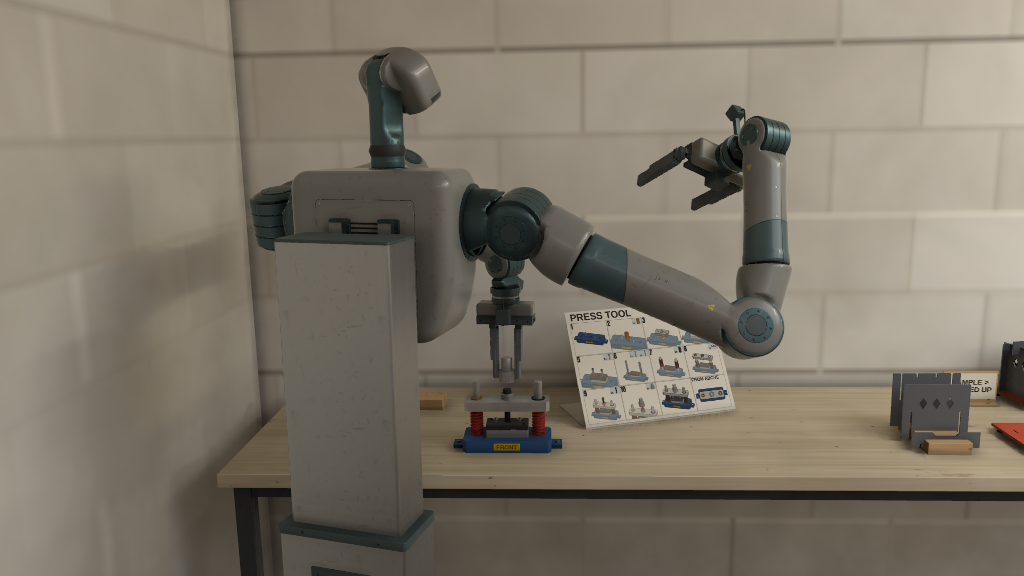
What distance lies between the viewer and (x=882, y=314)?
2.27 m

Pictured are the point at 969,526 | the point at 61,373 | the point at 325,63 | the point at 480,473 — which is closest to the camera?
the point at 61,373

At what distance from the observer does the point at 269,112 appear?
2.25 meters

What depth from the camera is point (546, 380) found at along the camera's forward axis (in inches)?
92.68

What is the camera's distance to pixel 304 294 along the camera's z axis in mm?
1302

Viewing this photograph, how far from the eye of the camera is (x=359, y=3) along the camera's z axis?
2.18 metres

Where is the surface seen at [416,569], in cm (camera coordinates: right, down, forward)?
(-16.0, 47.1, 136.0)

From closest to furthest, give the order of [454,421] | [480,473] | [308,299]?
[308,299] < [480,473] < [454,421]

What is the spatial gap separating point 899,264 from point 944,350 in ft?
0.93

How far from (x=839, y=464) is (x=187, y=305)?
1534mm

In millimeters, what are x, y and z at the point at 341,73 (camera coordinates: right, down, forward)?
(-466, -586, 2219)

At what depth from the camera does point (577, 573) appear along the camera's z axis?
246.3cm

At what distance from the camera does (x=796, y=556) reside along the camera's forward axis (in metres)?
2.42

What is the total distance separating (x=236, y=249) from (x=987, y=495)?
192.5 centimetres

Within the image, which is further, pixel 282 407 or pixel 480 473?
pixel 282 407

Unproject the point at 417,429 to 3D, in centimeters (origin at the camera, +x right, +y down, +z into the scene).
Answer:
(-16.0, 24.0, 137.6)

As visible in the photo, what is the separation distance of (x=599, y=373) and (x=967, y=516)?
4.053 ft

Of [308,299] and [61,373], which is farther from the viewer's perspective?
[61,373]

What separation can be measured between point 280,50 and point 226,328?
76.8 cm

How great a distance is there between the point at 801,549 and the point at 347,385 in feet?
5.56

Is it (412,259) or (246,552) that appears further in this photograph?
(246,552)

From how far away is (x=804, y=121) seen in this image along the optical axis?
7.168 ft

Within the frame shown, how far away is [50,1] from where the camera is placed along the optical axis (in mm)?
1411
